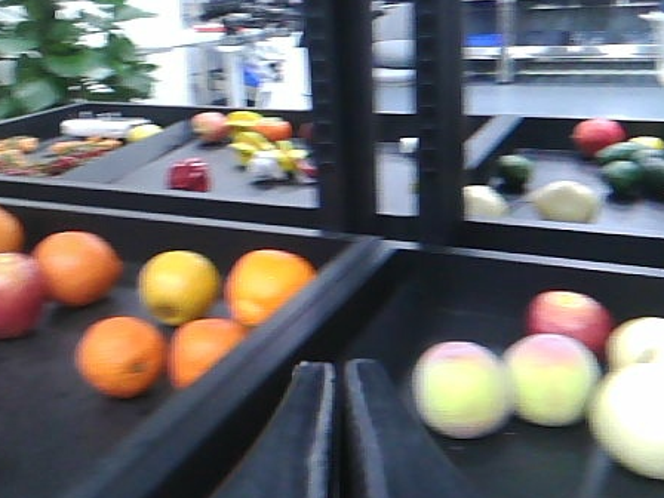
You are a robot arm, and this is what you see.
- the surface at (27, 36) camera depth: 269.3 centimeters.
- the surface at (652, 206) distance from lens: 115.8 centimeters.
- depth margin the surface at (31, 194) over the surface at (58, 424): 55.3 centimeters.
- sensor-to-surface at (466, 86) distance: 84.5 centimeters.
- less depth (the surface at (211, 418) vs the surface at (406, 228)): The surface at (211, 418).
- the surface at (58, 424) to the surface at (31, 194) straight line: 65.4 centimeters.
